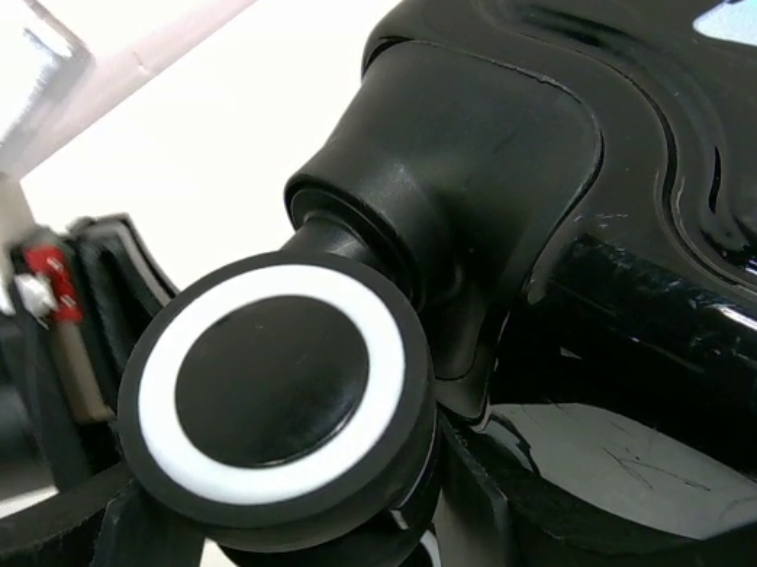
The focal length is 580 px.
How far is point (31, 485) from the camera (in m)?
0.167
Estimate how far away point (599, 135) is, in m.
0.113
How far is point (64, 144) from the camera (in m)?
0.535
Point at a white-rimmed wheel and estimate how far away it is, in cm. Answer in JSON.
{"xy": [276, 414], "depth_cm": 8.8}
